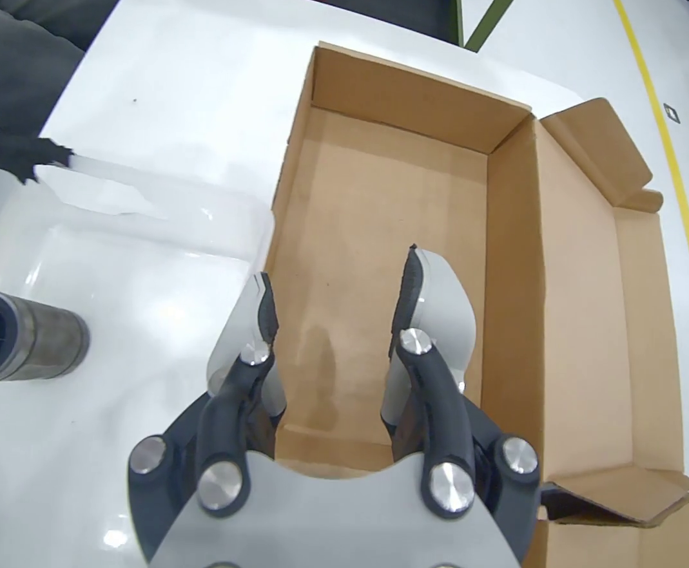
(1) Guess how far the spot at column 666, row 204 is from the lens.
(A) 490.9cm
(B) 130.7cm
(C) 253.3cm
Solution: (B) 130.7cm
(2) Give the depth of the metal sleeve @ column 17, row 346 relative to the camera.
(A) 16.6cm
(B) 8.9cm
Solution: (A) 16.6cm
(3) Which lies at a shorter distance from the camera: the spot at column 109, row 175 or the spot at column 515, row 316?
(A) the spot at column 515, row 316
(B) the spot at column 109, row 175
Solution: (B) the spot at column 109, row 175
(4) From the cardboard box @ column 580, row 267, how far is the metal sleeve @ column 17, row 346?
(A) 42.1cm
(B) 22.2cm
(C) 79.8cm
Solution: (A) 42.1cm
